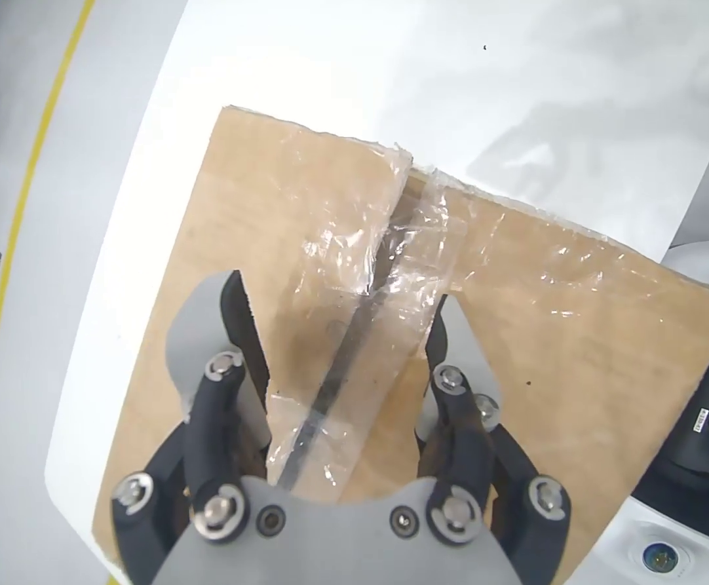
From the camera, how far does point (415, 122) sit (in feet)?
0.994

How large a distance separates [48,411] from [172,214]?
179.5 cm

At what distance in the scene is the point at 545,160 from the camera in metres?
0.270

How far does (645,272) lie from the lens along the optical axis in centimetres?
10.7

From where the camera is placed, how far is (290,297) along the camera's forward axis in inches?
5.74

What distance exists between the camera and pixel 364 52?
318mm

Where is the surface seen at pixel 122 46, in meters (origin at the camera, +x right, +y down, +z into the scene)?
(-1.036, -1.101, 1.283)

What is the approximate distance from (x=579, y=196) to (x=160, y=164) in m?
0.474

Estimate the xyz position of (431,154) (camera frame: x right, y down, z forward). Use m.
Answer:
(0.073, -0.130, 0.299)

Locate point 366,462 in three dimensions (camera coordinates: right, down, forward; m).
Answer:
(0.005, 0.076, 0.137)

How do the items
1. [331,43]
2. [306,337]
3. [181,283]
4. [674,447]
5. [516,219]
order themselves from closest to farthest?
[516,219], [306,337], [181,283], [331,43], [674,447]

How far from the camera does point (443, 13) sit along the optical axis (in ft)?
0.965

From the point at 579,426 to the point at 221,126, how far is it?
0.214 meters

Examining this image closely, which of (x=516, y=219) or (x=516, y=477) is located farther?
(x=516, y=219)

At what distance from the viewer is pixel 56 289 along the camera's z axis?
1.387m

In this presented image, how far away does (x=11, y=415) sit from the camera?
1.518m

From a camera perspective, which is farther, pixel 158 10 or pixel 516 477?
pixel 158 10

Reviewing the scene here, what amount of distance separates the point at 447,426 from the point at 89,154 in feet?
6.162

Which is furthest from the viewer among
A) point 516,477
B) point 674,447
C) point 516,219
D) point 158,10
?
point 158,10

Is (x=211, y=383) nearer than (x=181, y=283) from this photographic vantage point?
Yes

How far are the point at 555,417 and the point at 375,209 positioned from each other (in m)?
0.106

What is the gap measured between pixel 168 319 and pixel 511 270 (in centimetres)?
17.7

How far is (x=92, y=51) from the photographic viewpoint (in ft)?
4.424
